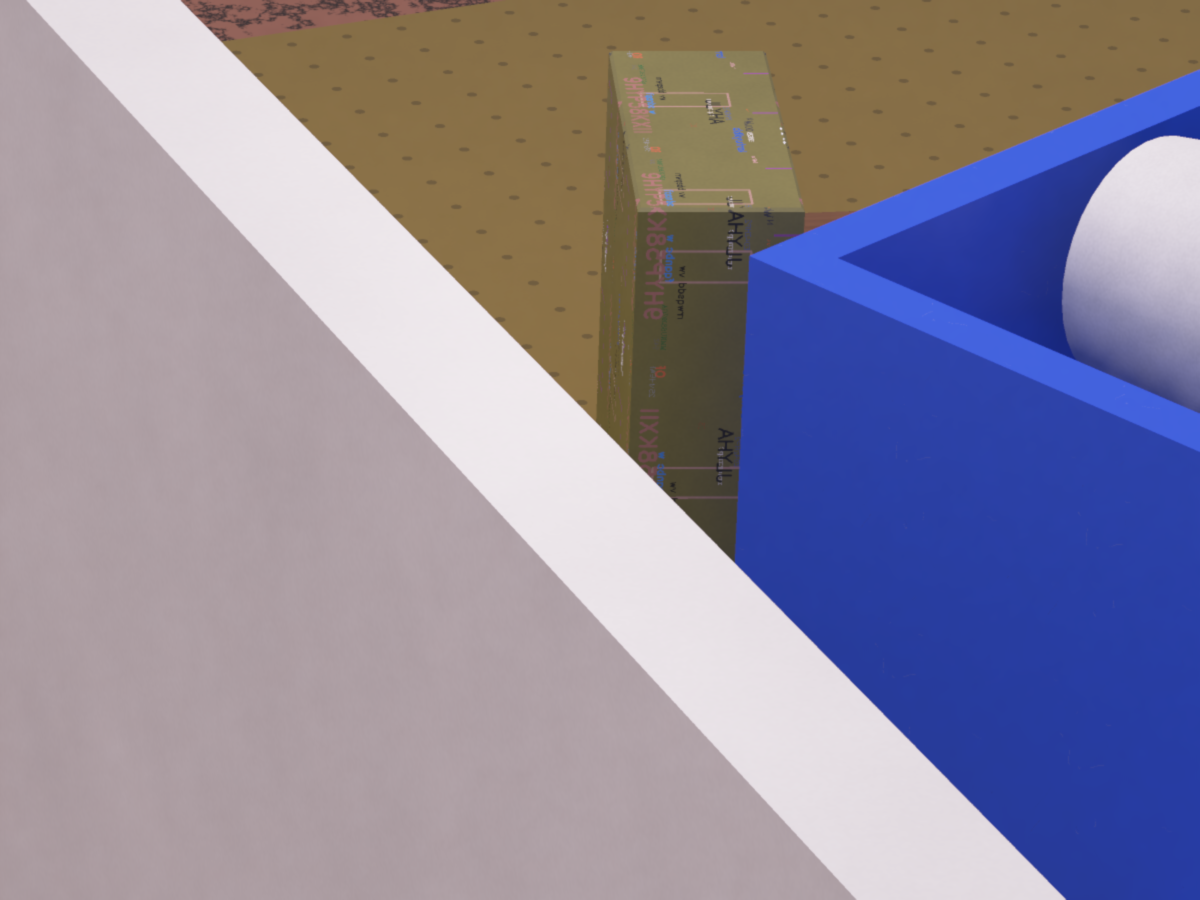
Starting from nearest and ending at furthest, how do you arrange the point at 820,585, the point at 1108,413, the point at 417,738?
1. the point at 417,738
2. the point at 1108,413
3. the point at 820,585

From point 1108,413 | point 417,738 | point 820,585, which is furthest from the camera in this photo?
point 820,585

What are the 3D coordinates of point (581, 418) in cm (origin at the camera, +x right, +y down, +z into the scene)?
(-0.2, -0.4, 65.9)

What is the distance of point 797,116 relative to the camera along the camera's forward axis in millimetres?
1712

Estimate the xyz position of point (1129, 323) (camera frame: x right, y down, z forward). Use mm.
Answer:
(119, -28, 1241)

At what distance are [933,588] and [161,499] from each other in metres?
0.475

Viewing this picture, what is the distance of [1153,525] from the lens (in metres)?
1.153

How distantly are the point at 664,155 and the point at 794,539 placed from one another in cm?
10.3

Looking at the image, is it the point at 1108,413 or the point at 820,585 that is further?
the point at 820,585

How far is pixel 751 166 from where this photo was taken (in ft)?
4.177

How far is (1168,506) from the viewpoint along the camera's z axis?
45.20 inches

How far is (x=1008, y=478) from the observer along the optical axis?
1.179 m

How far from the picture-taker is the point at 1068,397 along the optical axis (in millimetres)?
1159

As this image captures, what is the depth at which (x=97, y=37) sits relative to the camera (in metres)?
0.758

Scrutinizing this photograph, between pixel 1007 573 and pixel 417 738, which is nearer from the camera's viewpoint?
pixel 417 738

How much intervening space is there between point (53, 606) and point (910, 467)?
421 millimetres

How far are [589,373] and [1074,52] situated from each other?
28.7 centimetres

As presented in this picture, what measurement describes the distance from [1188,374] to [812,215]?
0.924 feet

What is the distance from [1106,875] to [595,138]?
54.3 cm

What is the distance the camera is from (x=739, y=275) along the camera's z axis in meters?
1.259

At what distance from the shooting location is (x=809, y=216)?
4.914 feet

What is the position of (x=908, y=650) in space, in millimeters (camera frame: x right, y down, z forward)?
(68, 44, 1218)
